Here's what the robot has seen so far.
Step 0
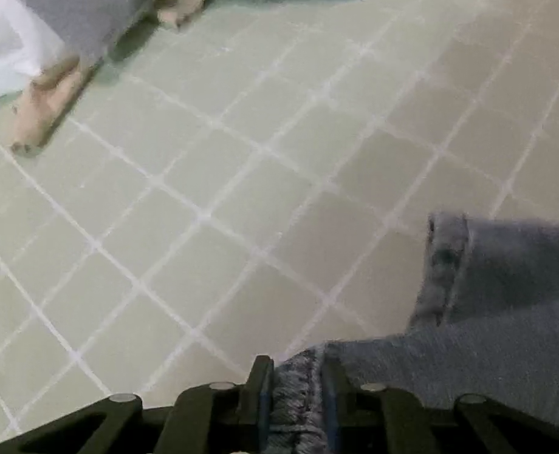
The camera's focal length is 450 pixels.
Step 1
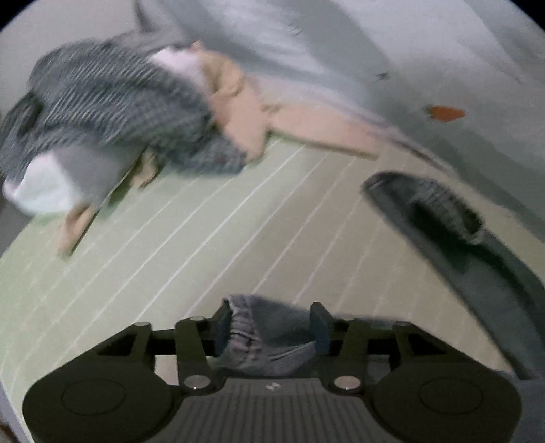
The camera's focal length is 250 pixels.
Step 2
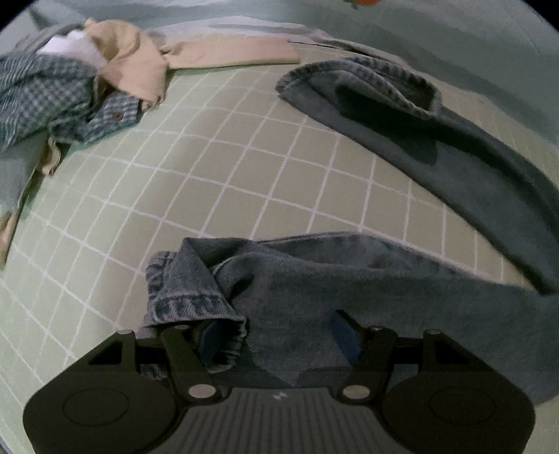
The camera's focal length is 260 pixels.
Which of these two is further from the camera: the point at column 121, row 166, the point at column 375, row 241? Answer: the point at column 121, row 166
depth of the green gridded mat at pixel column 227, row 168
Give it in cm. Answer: 21 cm
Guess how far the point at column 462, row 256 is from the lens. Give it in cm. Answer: 18 cm
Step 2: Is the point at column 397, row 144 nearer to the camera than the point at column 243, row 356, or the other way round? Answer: the point at column 243, row 356
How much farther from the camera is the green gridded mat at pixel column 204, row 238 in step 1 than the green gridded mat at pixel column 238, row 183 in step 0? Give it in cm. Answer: 4 cm
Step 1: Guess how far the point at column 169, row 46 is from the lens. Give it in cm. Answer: 29 cm
